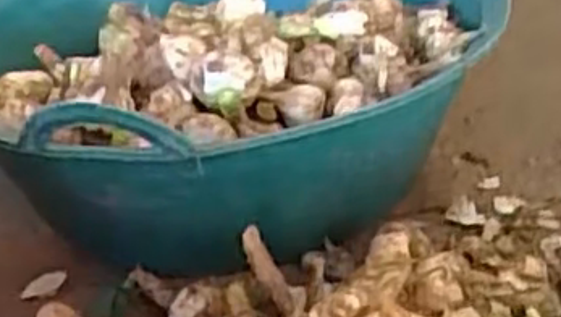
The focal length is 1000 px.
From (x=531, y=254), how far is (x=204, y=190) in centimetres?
29.4

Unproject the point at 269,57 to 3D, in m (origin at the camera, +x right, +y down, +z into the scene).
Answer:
(-0.010, -0.090, 0.884)

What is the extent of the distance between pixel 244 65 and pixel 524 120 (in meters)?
0.411

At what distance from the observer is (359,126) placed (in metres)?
0.761

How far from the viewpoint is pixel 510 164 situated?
3.405 feet

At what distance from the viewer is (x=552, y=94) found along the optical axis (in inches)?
45.27

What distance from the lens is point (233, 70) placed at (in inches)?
32.97

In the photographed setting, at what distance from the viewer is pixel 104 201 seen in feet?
2.716

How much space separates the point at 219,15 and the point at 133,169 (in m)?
0.282

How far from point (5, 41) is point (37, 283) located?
273 mm

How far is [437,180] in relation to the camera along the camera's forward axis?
104.3cm

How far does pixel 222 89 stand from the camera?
0.845m

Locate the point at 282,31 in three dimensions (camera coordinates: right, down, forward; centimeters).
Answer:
(0.1, -12.0, 94.5)

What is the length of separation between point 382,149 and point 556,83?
0.425m

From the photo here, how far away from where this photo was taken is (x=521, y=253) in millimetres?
879

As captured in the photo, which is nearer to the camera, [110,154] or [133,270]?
[110,154]

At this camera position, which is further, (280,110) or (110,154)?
(280,110)

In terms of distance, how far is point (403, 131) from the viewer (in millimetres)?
815

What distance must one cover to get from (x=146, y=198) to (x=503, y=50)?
1.895 ft

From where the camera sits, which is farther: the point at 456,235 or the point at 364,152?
the point at 456,235

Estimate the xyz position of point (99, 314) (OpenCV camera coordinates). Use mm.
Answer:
(-157, 135, 861)
